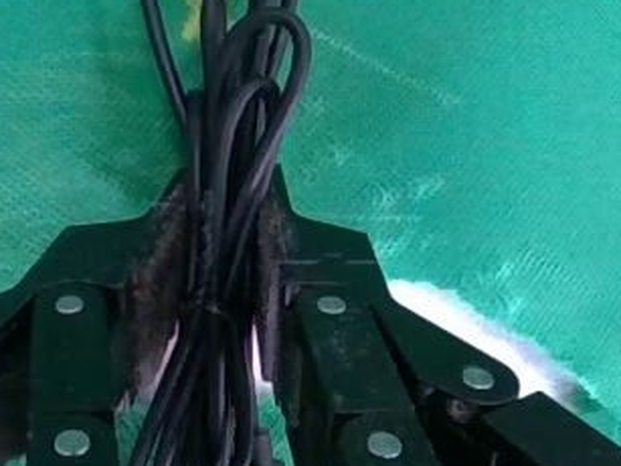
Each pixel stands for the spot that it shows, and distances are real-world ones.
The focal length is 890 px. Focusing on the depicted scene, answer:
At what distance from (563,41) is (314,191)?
2.61 inches

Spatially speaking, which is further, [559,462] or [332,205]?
[332,205]

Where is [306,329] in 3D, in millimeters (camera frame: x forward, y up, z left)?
(107, -11, 1)

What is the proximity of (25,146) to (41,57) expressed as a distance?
1.7 cm

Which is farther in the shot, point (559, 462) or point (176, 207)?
point (176, 207)

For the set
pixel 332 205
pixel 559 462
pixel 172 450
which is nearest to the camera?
pixel 559 462

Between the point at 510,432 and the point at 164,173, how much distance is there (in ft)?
0.302

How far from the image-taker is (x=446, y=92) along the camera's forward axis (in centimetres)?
19.0

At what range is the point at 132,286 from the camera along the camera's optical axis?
117mm

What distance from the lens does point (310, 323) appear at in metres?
0.109

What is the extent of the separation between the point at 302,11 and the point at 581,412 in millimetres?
106

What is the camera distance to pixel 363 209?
184 mm

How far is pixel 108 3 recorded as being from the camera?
16.2 centimetres

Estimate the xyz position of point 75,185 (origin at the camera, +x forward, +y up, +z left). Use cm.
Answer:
(16.1, 0.9, 4.4)

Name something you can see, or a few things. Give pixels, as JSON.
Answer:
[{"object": "mouse cable", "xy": [223, 67]}]

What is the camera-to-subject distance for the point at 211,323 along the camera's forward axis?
0.140 metres

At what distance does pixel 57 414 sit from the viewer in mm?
88

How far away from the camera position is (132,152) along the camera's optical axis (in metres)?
0.165
